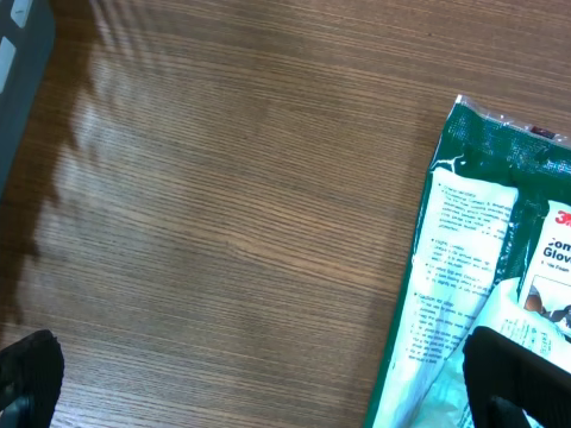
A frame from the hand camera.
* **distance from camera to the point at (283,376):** 9.2 in.
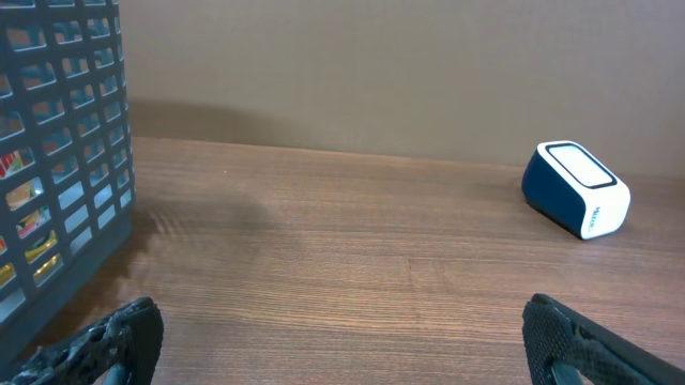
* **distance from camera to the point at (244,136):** 24.6 in.
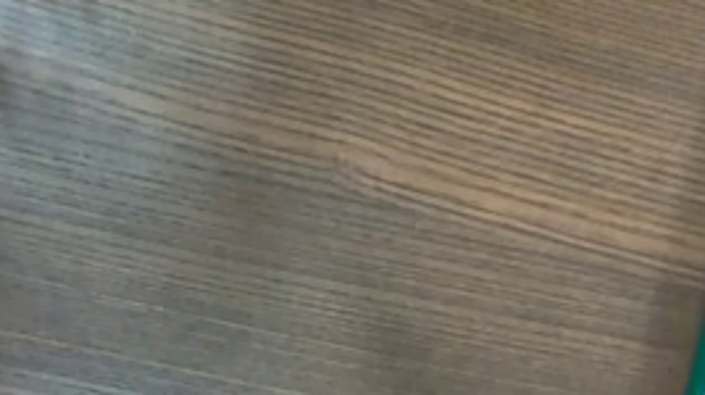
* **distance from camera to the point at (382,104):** 9.4 in.
